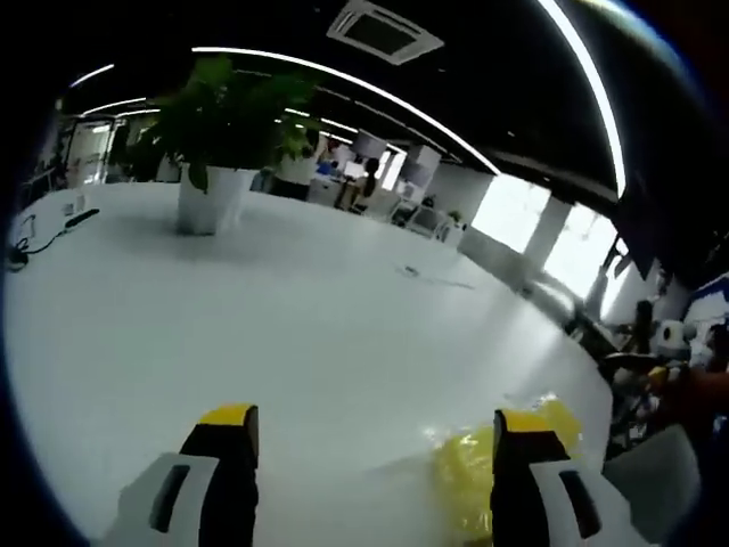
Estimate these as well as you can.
> Can you tell me whether the spot at pixel (498, 177) or the spot at pixel (574, 276) is closer to the camera?
Of the two, the spot at pixel (498, 177) and the spot at pixel (574, 276), the one nearest the camera is the spot at pixel (574, 276).
> I'm trying to figure out if the spot at pixel (498, 264) or the spot at pixel (311, 360) is closer to the camera. Which?
Of the spot at pixel (498, 264) and the spot at pixel (311, 360), the shallower in depth is the spot at pixel (311, 360).
> Can you tell how far the spot at pixel (379, 398) is from the camera?
The depth of the spot at pixel (379, 398) is 0.21 m.
